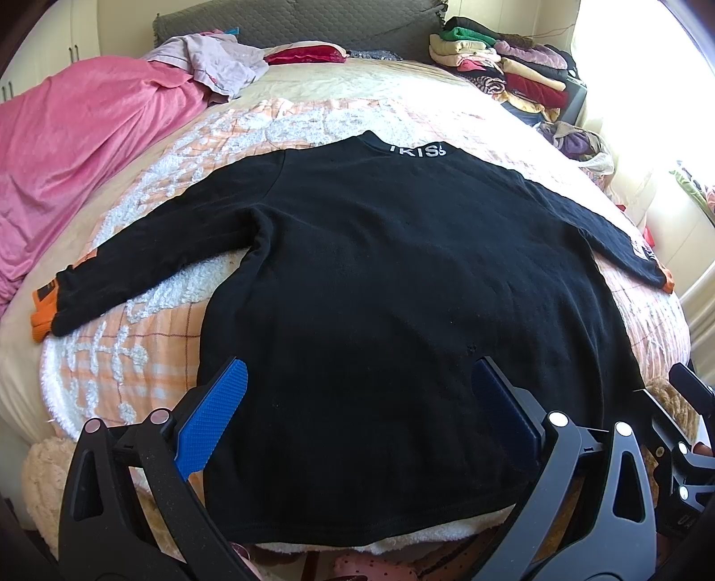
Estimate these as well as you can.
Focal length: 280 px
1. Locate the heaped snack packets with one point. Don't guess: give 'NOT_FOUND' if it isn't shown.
NOT_FOUND
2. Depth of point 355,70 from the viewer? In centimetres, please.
~93.2 centimeters
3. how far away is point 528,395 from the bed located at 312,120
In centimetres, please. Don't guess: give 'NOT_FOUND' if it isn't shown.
~55.2 centimeters
